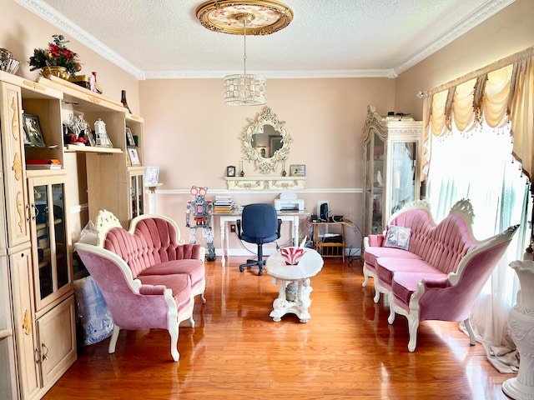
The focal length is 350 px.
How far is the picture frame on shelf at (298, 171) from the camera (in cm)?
548.4
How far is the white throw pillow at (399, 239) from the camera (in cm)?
405.9
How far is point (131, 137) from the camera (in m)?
4.002
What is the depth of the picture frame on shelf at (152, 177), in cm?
502.3
